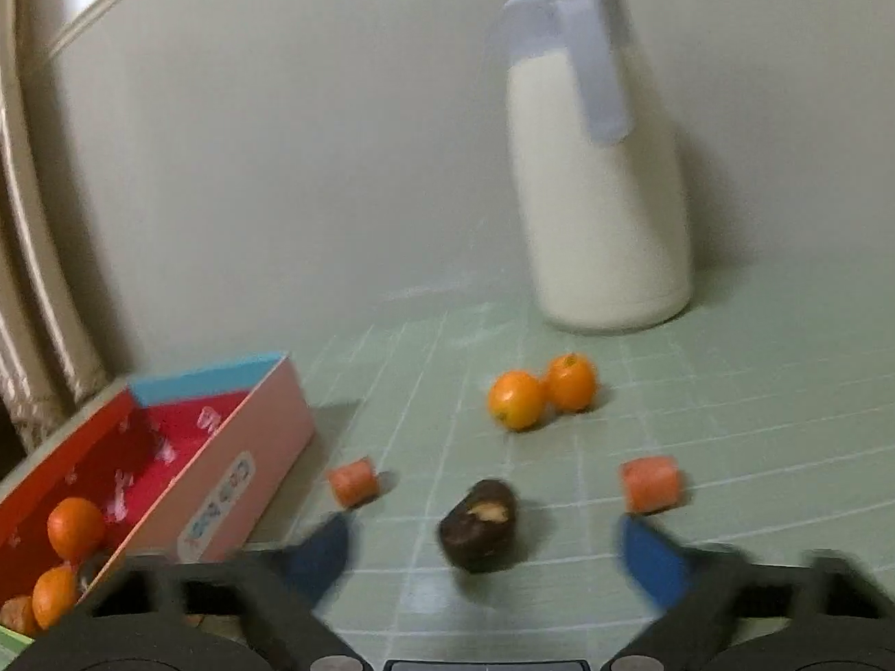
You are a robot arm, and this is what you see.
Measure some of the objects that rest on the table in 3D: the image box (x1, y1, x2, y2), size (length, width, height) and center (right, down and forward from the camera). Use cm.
1. dark brown mushroom: [438, 479, 518, 573]; [3.2, 2.1, 2.7]; [1.3, 7.8, 19.0] cm

